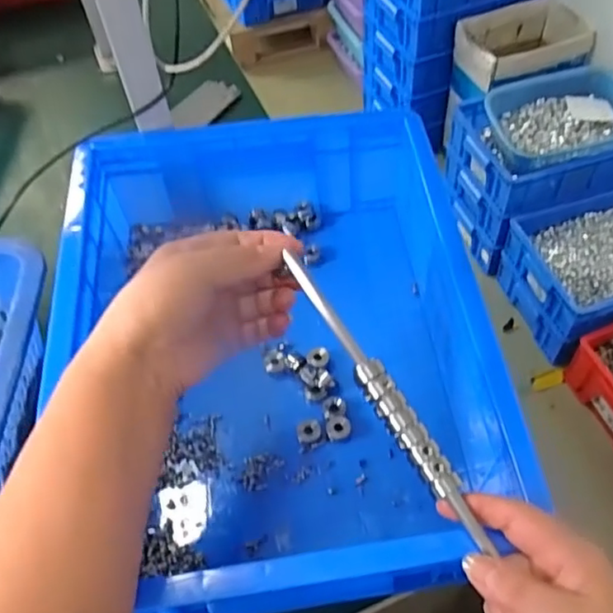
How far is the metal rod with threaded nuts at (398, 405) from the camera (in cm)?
34.1
